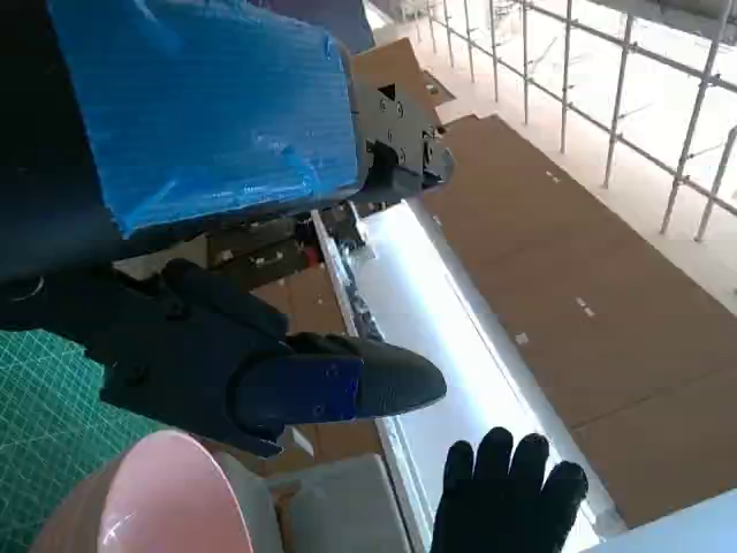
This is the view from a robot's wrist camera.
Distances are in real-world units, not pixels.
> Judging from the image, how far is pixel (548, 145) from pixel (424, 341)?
215 centimeters.
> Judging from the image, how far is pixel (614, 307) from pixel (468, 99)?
293 centimeters.
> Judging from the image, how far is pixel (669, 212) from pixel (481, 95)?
222 centimeters.
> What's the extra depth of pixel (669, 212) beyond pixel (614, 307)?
70 centimeters.
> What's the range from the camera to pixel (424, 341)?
267 centimeters.
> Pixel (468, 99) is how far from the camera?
438 centimeters.
